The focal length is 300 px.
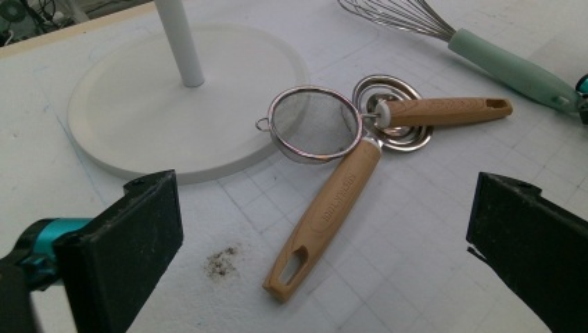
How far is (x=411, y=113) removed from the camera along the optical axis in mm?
226

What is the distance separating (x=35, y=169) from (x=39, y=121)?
0.188 feet

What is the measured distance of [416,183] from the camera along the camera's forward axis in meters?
0.22

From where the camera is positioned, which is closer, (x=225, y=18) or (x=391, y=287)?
(x=391, y=287)

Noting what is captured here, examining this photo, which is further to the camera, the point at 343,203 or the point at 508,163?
the point at 508,163

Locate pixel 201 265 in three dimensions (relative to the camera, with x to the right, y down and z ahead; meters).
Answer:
(-0.055, 0.060, 0.179)

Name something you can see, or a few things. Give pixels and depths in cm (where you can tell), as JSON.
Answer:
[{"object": "wooden handle", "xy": [326, 214], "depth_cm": 18.0}, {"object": "small mesh strainer", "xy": [314, 125]}]

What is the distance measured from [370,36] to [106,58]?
27.8cm

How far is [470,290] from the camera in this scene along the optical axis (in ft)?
0.56

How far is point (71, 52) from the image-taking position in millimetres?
322

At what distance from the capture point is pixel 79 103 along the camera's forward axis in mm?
251

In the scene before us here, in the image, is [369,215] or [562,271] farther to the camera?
[369,215]

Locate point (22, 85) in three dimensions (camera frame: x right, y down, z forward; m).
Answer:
(-0.260, -0.077, 0.286)

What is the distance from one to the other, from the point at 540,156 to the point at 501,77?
8.5 centimetres

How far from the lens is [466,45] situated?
11.32 inches

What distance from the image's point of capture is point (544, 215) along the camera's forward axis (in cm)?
7.0

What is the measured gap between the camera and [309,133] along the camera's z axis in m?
0.24

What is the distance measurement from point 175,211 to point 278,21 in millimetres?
329
